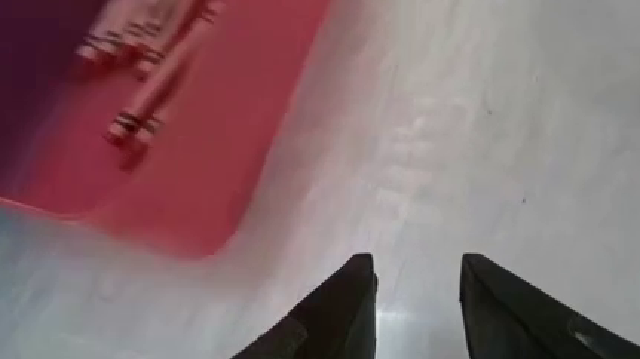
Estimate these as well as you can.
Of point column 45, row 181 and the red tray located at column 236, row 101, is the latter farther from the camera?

no

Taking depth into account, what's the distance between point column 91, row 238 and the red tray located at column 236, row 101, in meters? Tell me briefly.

Straight-line distance, point column 91, row 238 to the red tray located at column 236, row 101: 0.091 meters.

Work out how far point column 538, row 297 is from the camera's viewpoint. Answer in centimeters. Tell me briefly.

The range from the camera to point column 538, row 297 is 7.8 centimeters.

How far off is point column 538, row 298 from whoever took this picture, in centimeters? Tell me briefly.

In this image, the depth of point column 538, row 298 is roughly 7.7 centimeters.

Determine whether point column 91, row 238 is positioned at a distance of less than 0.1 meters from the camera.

no

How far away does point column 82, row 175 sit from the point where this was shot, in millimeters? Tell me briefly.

In camera coordinates, point column 82, row 175 has a depth of 217 millimeters.

